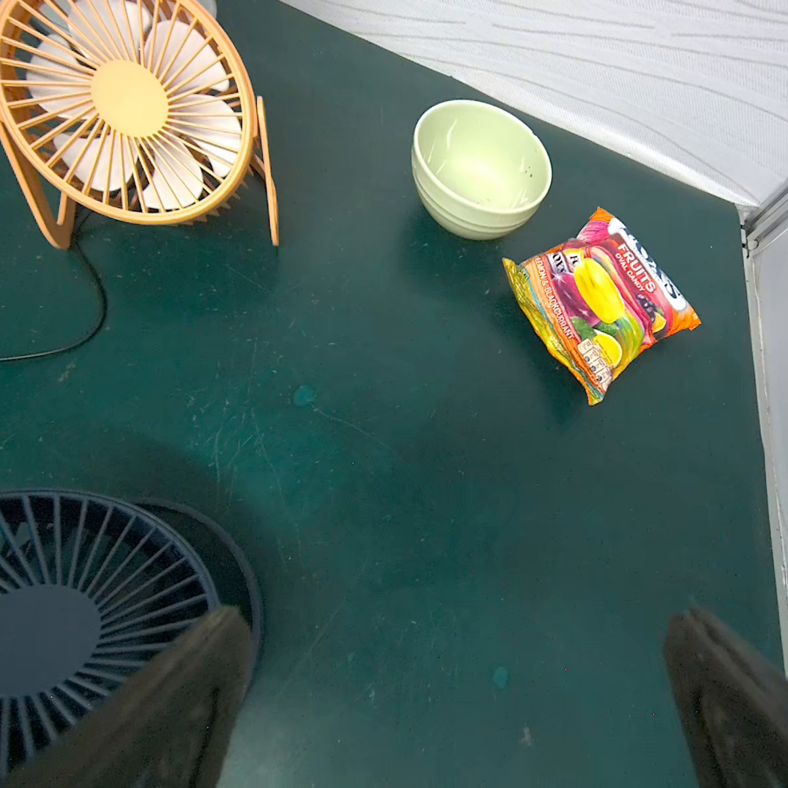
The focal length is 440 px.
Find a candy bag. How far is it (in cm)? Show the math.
Position in the image: (599, 299)
Edge pixels: (541, 338), (649, 255)
Size in pixels = √((649 - 541)² + (338 - 255)²) = 136 px
Actual size ≈ 12.2 cm
Depth = focal length · actual size / size in pixels = 440 · 12.2 / 136 = 39.5 cm
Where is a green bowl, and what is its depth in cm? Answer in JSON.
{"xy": [481, 159], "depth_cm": 41.4}
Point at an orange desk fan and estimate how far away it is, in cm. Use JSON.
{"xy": [126, 110], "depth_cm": 26.5}
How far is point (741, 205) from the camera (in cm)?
55.8
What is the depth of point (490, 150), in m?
0.408
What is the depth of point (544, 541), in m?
0.318
